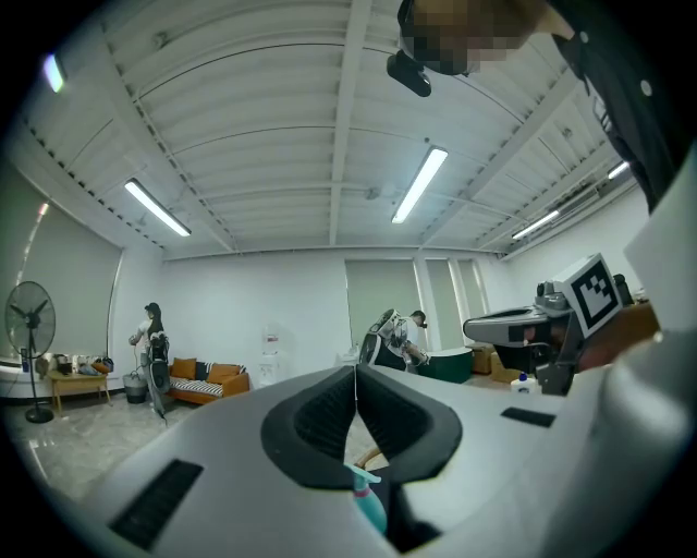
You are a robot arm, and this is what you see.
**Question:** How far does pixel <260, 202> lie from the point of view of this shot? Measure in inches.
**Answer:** about 75.5 in

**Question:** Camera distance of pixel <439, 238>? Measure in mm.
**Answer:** about 3240 mm

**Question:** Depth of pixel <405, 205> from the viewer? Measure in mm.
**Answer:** about 1841 mm

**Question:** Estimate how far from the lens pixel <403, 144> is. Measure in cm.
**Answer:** about 132.5 cm

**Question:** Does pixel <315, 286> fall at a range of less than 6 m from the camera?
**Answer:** yes

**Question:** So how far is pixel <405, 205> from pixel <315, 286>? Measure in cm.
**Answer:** about 191.6 cm

